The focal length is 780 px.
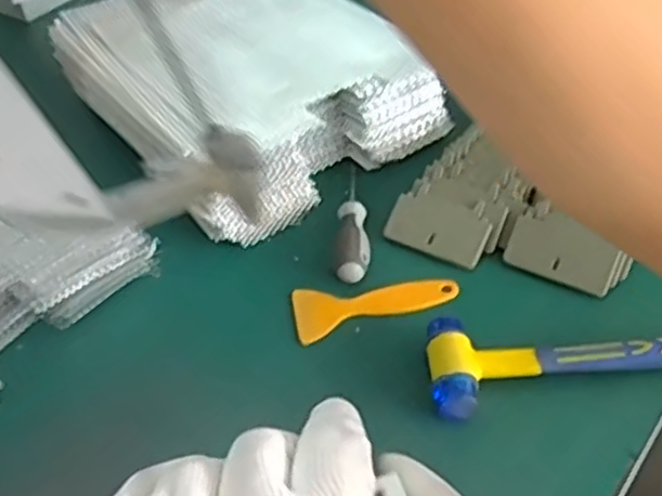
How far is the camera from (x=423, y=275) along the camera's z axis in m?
0.628

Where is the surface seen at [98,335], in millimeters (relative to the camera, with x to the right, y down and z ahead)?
(-178, 67, 602)

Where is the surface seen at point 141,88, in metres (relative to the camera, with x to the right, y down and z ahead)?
(-0.180, -0.152, 0.745)

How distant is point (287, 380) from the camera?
57.9 centimetres

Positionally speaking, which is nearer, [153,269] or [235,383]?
[235,383]

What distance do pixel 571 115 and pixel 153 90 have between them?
0.595 meters

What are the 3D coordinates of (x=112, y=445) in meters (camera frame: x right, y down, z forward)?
(-0.152, 0.137, 0.546)

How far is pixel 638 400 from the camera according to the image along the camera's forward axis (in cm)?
50.4

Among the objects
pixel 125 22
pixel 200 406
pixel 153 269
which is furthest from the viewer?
pixel 125 22

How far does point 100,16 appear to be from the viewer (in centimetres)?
84.4

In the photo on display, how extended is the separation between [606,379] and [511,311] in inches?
4.15

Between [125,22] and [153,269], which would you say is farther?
[125,22]

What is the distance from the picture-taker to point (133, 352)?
59.4 cm

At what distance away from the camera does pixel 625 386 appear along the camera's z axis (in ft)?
1.667

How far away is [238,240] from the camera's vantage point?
2.197 feet

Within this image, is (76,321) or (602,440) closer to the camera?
(602,440)

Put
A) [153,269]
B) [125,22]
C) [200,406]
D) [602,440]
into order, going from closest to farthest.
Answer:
[602,440] < [200,406] < [153,269] < [125,22]

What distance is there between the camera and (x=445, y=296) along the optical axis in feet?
2.005

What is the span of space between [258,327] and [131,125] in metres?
0.248

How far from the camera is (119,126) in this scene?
0.756 meters

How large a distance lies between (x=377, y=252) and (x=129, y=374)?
21.9cm

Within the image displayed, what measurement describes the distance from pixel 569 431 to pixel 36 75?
2.730 feet

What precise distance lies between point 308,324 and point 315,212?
0.135m
